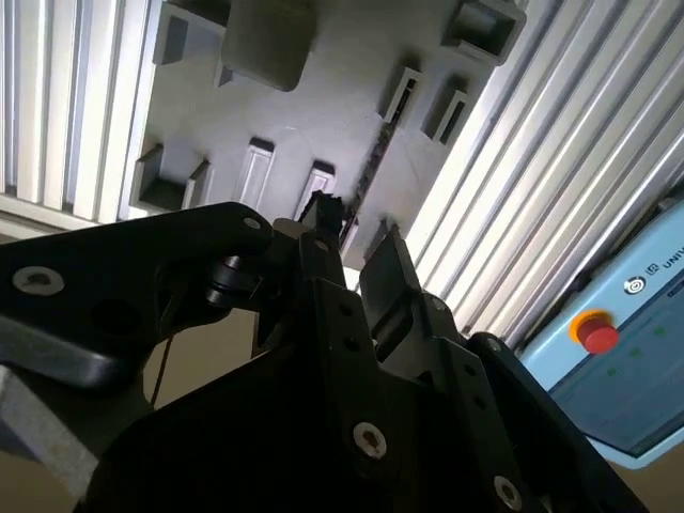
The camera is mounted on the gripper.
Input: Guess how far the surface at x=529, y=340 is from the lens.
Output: Maybe 40.7cm.
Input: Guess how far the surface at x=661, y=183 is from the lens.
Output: Maybe 33.2cm.
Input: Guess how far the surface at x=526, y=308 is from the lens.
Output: Maybe 38.9cm.
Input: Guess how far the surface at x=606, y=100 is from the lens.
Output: Maybe 30.0cm.
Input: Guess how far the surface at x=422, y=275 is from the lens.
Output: Maybe 36.8cm.
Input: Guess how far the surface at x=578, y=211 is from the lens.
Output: Maybe 34.2cm.
